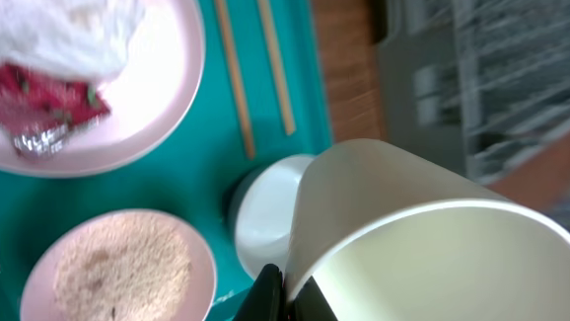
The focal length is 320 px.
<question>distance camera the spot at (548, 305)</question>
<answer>~9.8 cm</answer>
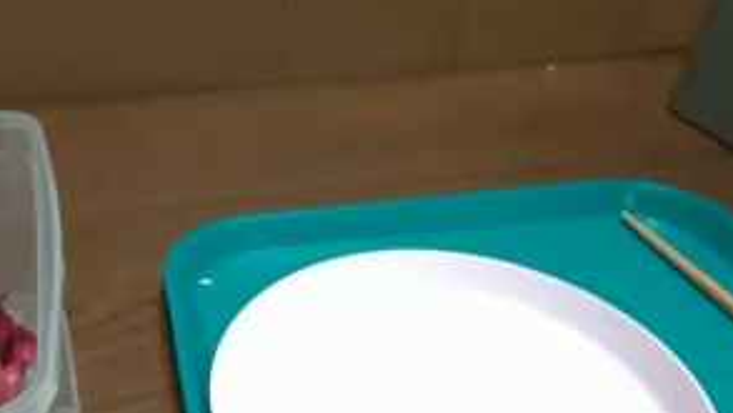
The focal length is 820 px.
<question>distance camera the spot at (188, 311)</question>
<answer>~37.5 cm</answer>
